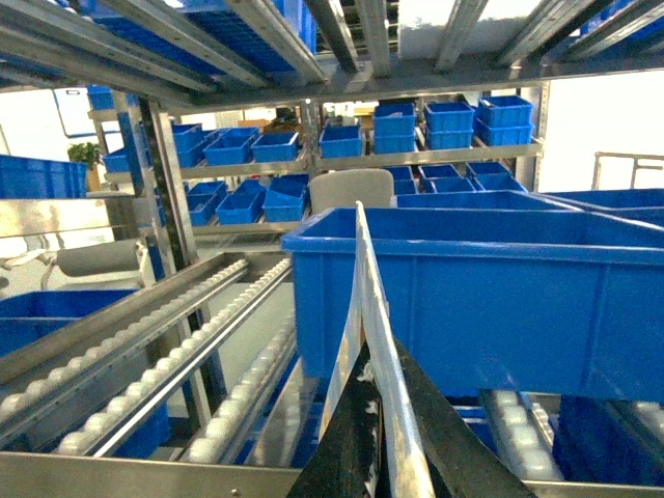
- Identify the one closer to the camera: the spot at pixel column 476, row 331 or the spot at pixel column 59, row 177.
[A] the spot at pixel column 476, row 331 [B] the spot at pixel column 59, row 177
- [A]
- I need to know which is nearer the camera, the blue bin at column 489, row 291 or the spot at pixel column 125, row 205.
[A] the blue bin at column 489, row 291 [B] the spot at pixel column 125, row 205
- [A]
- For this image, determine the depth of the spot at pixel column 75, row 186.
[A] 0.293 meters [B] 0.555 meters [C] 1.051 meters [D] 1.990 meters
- [C]
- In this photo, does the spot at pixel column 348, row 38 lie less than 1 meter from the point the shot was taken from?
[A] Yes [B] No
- [A]
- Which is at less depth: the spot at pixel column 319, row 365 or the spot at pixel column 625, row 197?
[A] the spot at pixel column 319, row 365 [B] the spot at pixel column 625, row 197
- [A]
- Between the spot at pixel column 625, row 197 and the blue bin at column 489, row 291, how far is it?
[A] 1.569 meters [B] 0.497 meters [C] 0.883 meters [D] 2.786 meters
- [C]
